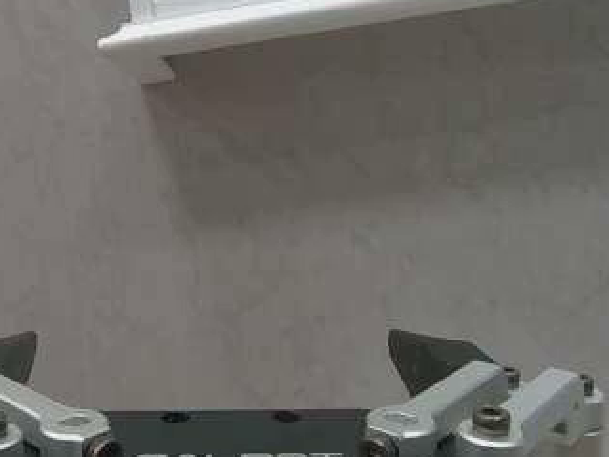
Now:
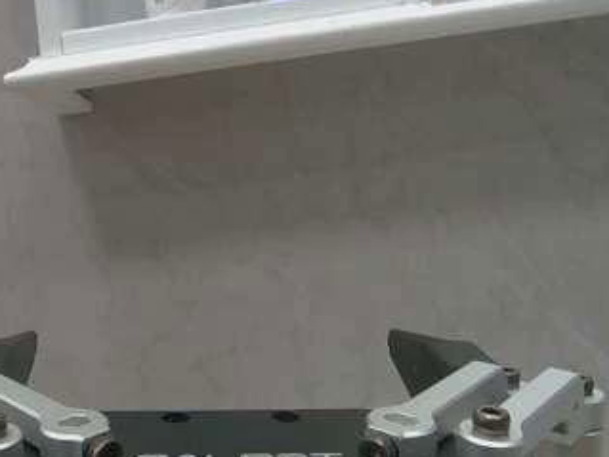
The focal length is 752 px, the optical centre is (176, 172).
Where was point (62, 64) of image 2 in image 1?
[152, 29]
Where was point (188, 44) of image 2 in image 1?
[284, 8]
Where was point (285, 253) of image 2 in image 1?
[374, 221]
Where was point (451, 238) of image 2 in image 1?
[546, 205]
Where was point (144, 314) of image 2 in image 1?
[229, 283]
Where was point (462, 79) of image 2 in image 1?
[558, 42]
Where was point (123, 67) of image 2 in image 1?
[217, 32]
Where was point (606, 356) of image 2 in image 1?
out of view
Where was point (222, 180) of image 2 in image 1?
[308, 148]
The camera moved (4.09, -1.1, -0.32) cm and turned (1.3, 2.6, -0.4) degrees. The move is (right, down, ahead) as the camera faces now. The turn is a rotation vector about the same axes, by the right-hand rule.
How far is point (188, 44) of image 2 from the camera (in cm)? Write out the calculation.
Match in image 1: (284, 8)
Lens distortion: small
With the camera's turn undone = (284, 8) rotated by (-1.3, -2.6, 0.4) degrees = (250, 27)
Parallax in x = 250 − 188 = 62 px
Pixels from centre = 250 − 176 = 74 px
Depth = (focal length × move right − pixels from centre × move ahead) / parallax = (752 × 4.09 − 74 × (-0.32)) / 62 = (3075.68 − (-23.68)) / 62 = 3099.36 / 62 = 50.0 cm
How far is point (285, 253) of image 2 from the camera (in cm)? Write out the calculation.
Match in image 1: (374, 221)
Lens distortion: small
With the camera's turn undone = (374, 221) rotated by (-1.3, -2.6, 0.4) degrees = (338, 239)
Parallax in x = 338 − 285 = 53 px
Pixels from centre = 338 − 176 = 162 px
Depth = (focal length × move right − pixels from centre × move ahead) / parallax = (752 × 4.09 − 162 × (-0.32)) / 53 = (3075.68 − (-51.84)) / 53 = 3127.52 / 53 = 59.0 cm
